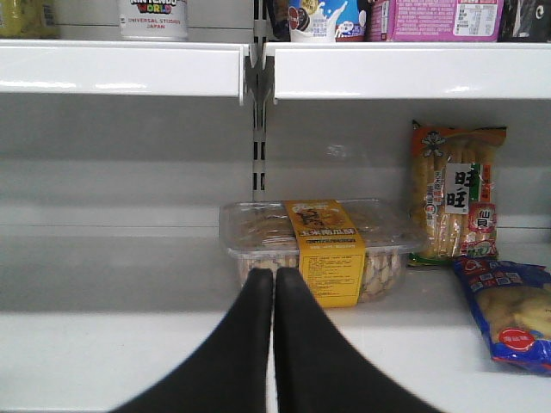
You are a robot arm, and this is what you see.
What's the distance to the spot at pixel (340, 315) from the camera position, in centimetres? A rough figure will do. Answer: 50 centimetres
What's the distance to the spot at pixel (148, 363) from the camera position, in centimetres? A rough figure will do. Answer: 42 centimetres
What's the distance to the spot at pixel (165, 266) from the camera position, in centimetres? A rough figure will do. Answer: 60 centimetres
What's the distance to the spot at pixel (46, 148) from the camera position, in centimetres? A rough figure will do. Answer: 64 centimetres
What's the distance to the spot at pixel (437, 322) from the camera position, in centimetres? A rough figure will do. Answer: 49 centimetres
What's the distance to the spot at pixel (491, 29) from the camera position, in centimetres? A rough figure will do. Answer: 33 centimetres
